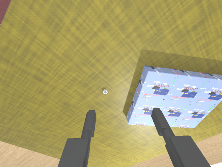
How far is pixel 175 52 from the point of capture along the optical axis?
7.74 inches

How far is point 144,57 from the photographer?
0.200m

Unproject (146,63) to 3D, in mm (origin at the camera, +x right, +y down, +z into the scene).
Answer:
(70, -41, 207)

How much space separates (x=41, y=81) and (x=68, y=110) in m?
0.101

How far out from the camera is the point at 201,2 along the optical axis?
0.508 feet

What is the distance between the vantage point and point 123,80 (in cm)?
22.8

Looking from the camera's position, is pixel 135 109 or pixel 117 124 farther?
pixel 117 124

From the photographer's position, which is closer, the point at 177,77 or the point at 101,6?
the point at 101,6

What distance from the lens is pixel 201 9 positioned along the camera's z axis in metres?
0.160

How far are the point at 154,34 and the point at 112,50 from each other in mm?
76

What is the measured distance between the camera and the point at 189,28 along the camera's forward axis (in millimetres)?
174

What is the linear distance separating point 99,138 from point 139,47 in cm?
32.5

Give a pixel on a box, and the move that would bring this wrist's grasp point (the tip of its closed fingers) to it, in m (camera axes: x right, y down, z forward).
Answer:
(175, 96), offset (0.124, -0.009, 0.091)

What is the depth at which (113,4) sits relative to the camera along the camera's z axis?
0.501ft

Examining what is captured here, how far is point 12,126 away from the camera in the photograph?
1.007ft

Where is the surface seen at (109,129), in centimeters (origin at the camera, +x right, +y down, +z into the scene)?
(-0.4, 14.6, 33.1)

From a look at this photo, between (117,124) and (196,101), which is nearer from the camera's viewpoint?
(196,101)

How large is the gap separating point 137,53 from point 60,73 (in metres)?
0.159

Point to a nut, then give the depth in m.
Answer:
(105, 92), 0.243 m
